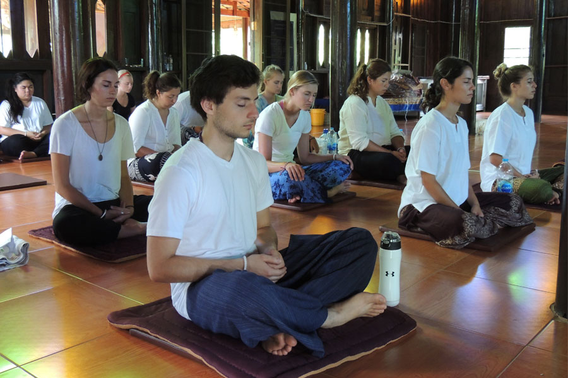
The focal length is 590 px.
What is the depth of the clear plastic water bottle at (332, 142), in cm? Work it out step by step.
Endpoints: (333, 127), (331, 153)
Actual size ≈ 24.0 cm
Size in the image = √((333 - 331)² + (153 - 127)²) = 26 px
Depth = focal length × actual size / size in the image = 590 × 24.0 / 26 = 544.6 cm
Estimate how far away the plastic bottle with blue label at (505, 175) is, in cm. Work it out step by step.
Endpoints: (505, 158), (504, 192)
Actual size ≈ 23.3 cm
Size in the image = √((505 - 504)² + (192 - 158)²) = 34 px
Depth = focal length × actual size / size in the image = 590 × 23.3 / 34 = 404.3 cm
